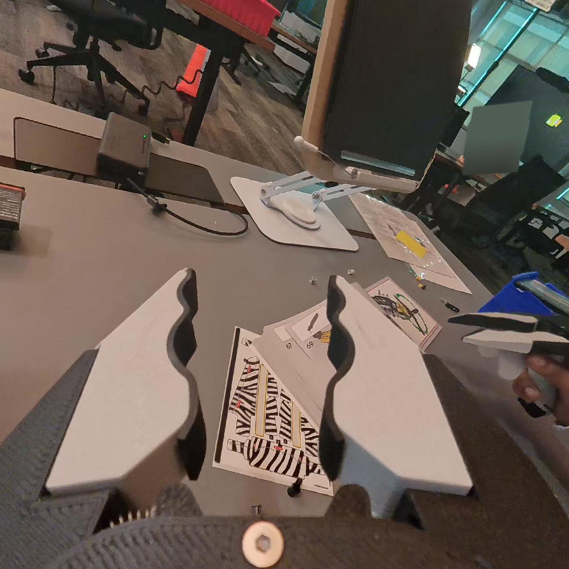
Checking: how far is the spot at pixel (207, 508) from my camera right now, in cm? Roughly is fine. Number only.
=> 22
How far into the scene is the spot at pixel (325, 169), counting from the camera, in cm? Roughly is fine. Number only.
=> 42
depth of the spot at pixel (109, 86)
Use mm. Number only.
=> 2349
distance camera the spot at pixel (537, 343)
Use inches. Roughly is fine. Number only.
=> 15
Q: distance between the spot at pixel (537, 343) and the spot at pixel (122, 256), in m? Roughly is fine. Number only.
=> 0.44
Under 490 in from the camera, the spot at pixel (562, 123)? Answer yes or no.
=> yes
